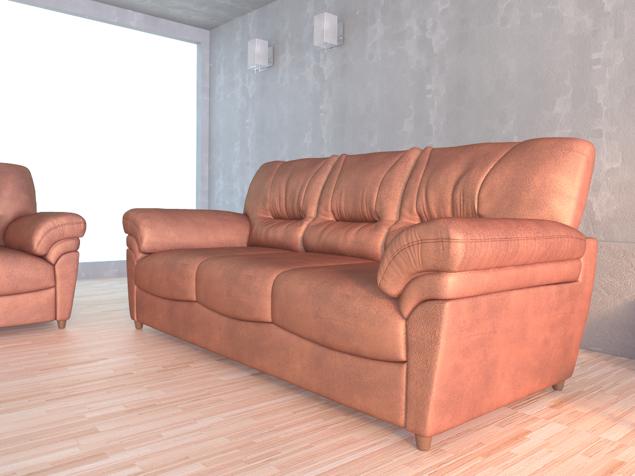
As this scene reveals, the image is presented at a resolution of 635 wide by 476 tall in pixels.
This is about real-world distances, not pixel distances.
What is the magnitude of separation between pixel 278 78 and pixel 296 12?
560mm

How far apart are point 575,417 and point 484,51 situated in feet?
7.39

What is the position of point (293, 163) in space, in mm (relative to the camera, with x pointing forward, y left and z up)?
(3200, 139, 431)

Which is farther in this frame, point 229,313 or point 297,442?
point 229,313

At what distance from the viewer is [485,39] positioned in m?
3.28

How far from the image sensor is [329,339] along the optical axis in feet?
5.74

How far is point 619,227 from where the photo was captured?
274 centimetres

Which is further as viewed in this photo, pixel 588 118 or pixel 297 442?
pixel 588 118

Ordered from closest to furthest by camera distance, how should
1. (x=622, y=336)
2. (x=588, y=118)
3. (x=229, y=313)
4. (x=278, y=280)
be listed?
1. (x=278, y=280)
2. (x=229, y=313)
3. (x=622, y=336)
4. (x=588, y=118)

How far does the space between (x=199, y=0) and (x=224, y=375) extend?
379 centimetres

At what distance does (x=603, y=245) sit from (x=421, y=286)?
1581 mm

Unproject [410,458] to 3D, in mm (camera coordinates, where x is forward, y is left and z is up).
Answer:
(1488, -251, -598)

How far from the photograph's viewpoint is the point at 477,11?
3.31 meters

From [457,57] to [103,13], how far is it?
130 inches

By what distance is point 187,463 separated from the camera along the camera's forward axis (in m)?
1.44

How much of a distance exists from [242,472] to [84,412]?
0.68 metres

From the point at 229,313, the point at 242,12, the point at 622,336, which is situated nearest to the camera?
the point at 229,313

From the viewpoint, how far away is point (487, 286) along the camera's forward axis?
1.53m

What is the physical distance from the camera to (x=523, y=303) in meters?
1.70

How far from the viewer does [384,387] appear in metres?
1.60

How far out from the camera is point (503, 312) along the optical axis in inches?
64.0

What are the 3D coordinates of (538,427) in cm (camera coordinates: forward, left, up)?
(172, -69, -59)

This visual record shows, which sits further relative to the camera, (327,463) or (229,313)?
(229,313)
